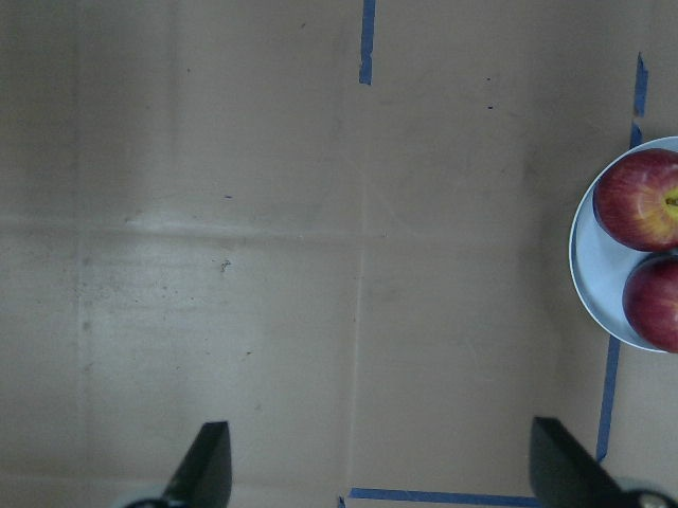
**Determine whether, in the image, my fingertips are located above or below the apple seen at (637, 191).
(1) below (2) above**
(1)

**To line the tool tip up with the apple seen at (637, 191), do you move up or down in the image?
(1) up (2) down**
(1)

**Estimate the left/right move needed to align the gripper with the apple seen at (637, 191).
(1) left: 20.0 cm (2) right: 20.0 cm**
(2)

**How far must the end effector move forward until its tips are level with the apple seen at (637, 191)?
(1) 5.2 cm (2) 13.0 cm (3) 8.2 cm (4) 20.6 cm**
(4)

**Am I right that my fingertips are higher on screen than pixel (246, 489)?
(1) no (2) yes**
(2)

